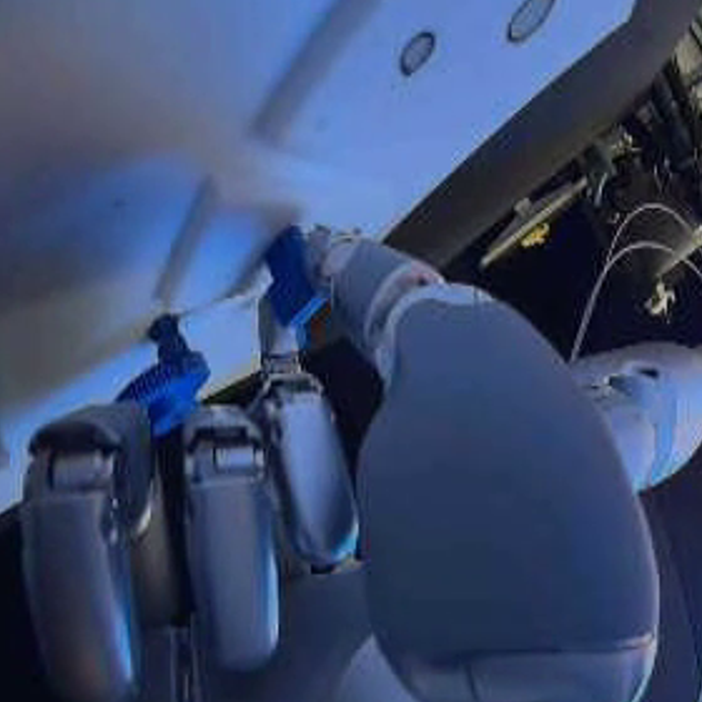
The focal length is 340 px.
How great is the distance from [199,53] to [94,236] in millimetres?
47

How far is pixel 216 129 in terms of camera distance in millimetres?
74

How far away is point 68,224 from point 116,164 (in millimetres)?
18

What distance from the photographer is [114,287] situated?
0.306 feet

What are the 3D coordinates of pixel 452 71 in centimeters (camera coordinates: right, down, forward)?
(3.5, -8.0, 10.2)

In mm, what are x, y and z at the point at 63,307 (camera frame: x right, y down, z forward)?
(-87, -12, 81)

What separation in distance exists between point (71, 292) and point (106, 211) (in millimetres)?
27

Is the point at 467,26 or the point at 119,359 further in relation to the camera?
the point at 119,359

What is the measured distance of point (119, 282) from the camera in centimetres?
9.3

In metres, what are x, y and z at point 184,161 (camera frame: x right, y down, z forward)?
(-0.042, -0.039, 0.076)

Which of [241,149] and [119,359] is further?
[119,359]

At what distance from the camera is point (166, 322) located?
0.432 feet

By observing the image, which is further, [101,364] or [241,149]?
[101,364]

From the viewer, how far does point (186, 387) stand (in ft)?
0.570

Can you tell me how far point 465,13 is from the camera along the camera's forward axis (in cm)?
7.8

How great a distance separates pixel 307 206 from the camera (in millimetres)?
130

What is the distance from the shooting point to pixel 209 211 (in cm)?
9.5

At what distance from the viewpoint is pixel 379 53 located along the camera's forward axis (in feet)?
0.257

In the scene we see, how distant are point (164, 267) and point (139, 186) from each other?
3.6 cm

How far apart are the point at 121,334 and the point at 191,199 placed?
61 millimetres
